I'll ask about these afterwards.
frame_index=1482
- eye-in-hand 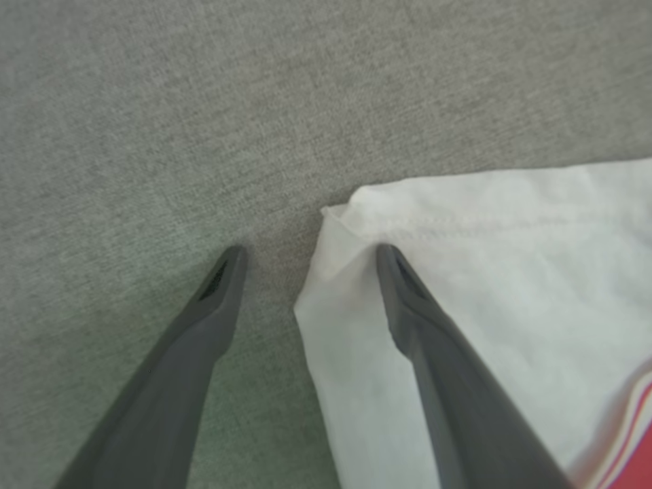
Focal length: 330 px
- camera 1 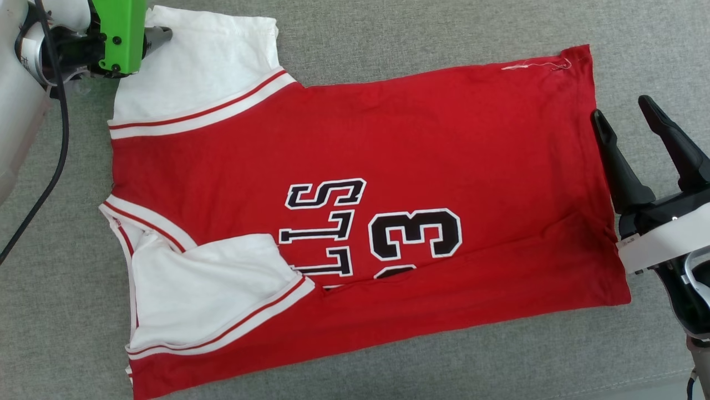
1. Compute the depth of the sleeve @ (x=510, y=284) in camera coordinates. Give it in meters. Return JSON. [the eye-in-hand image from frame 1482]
{"estimate_m": 0.099}
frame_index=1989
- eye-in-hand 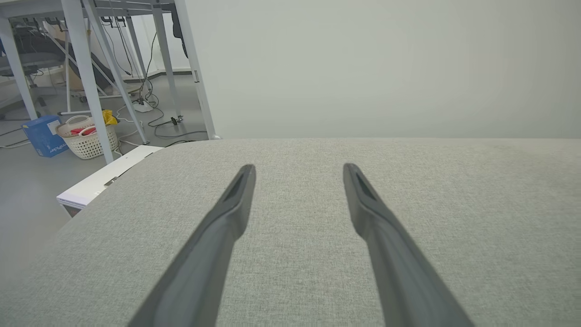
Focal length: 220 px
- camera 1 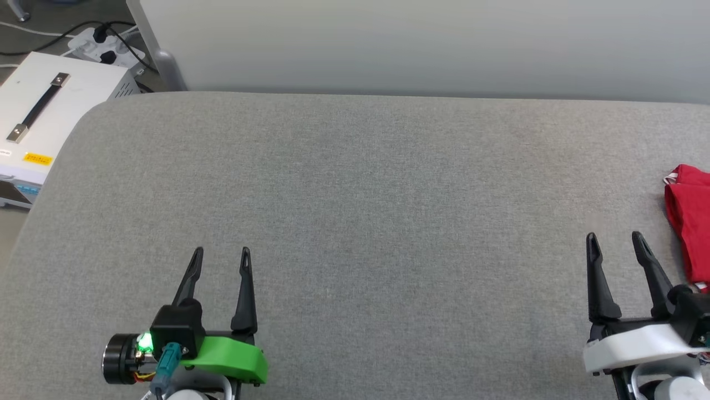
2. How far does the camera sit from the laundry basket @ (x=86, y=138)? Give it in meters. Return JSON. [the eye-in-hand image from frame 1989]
{"estimate_m": 1.134}
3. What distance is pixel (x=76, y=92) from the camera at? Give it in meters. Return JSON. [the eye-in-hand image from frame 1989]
{"estimate_m": 2.127}
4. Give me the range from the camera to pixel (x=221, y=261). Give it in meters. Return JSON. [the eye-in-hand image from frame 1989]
{"estimate_m": 0.067}
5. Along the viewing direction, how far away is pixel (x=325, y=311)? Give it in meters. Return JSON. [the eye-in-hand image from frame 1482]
{"estimate_m": 0.095}
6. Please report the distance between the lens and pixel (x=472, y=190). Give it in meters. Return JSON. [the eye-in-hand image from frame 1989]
{"estimate_m": 0.287}
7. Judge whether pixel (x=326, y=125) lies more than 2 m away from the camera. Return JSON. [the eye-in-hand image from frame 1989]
{"estimate": false}
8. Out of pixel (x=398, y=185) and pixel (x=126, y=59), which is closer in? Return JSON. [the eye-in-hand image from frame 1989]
{"estimate": "pixel (x=398, y=185)"}
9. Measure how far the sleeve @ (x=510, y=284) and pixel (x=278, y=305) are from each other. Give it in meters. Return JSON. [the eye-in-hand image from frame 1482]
{"estimate_m": 0.067}
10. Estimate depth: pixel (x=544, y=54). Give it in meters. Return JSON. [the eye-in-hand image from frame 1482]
{"estimate_m": 0.095}
